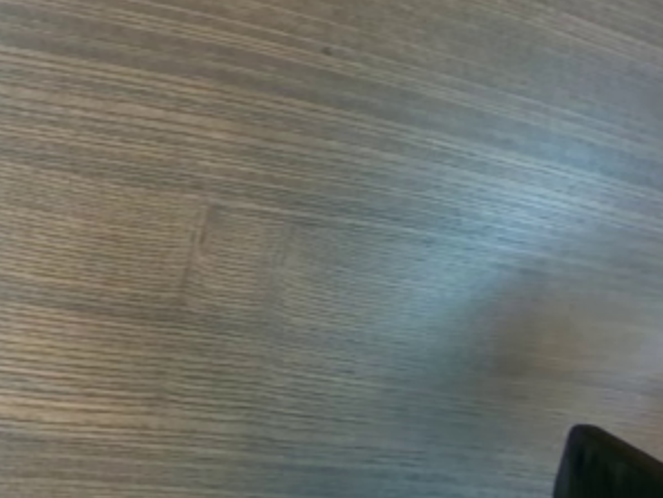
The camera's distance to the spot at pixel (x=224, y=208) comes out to 0.284 m.
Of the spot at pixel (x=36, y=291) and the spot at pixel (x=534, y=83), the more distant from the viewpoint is the spot at pixel (x=534, y=83).
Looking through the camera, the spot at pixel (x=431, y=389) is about 0.342 m away.
